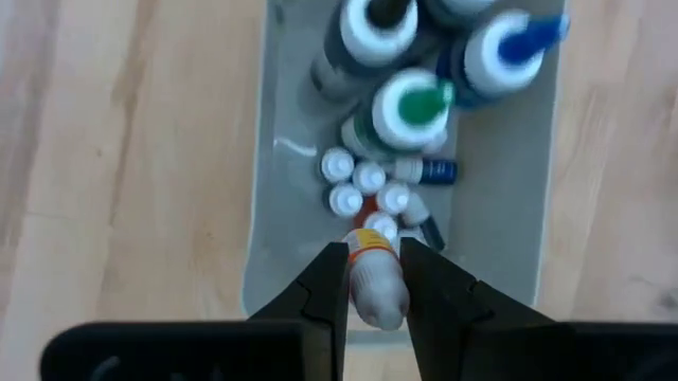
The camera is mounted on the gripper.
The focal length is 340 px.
How far forward until the jaws are level with the bottle near [371, 35]? I need it in inches. A rough figure will do. Reply in plain English.

2 in or so.

aligned with the bottle near [371, 35] within 2 in? Write 1 for yes and 0 for no.

0

